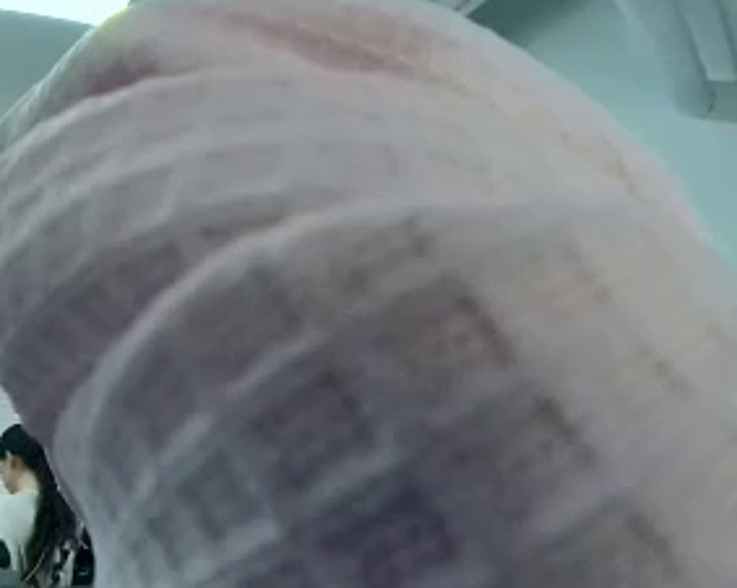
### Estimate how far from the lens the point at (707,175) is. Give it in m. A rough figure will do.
0.85 meters from the camera.

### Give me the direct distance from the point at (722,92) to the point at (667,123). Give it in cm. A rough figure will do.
I'd say 18 centimeters.

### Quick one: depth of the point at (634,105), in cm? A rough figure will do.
I'd estimate 105 centimeters.

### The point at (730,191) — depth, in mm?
790 millimeters.

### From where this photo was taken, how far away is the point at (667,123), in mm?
It's about 953 millimeters away.

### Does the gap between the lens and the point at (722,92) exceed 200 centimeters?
Nope

